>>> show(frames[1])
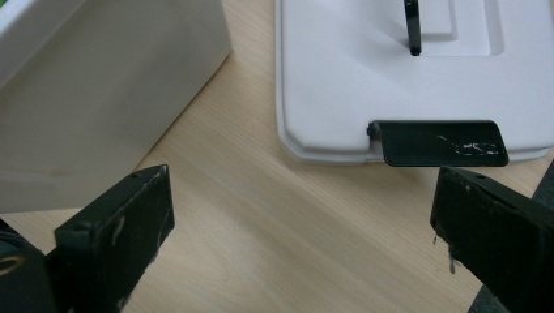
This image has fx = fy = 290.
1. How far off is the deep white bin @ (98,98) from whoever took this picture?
Roughly 126 millimetres from the viewpoint.
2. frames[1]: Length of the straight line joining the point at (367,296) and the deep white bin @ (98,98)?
Around 188 millimetres, point to point.
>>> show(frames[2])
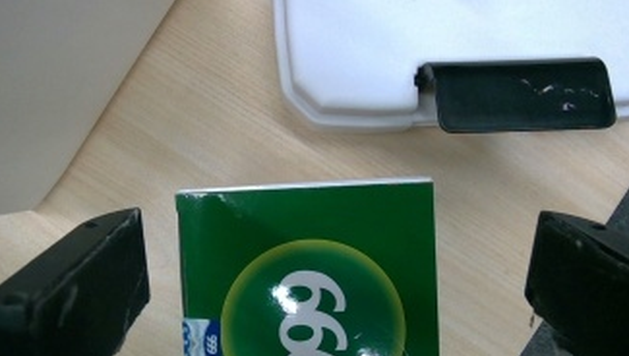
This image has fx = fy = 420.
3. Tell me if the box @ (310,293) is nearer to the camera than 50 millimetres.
No
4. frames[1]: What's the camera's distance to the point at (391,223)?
Roughly 188 millimetres from the viewpoint.
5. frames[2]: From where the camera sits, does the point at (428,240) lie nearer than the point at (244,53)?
Yes
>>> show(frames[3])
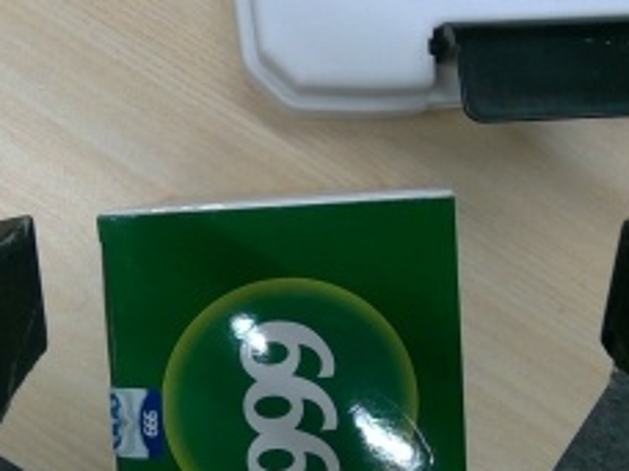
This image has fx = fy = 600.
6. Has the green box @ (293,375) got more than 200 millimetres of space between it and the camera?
No
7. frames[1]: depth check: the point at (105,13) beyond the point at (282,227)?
No
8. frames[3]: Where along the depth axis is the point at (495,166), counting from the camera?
The depth is 206 millimetres.
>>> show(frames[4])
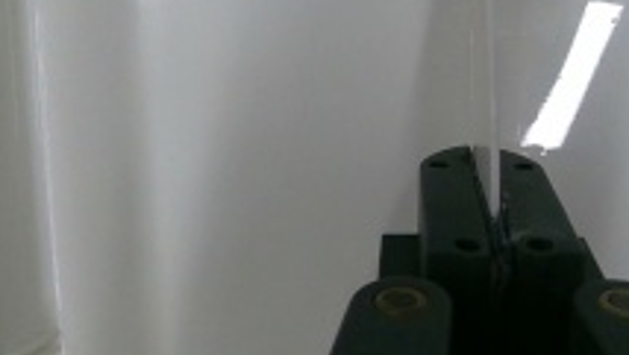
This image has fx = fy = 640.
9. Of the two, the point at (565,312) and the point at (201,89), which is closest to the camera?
the point at (565,312)
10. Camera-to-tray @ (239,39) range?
It's roughly 172 millimetres from the lens.
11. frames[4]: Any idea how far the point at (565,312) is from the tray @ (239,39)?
Roughly 119 millimetres.
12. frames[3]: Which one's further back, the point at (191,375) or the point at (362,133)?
My answer is the point at (362,133).
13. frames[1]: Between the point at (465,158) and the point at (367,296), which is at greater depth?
The point at (367,296), by depth.
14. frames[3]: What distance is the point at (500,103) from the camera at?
158 millimetres, roughly.
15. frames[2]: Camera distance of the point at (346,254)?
That's 119 millimetres.
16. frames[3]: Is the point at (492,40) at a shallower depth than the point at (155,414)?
No
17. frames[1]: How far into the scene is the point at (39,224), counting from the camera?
Somewhere near 194 millimetres.
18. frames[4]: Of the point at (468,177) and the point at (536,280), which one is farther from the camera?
I'd go with the point at (468,177).
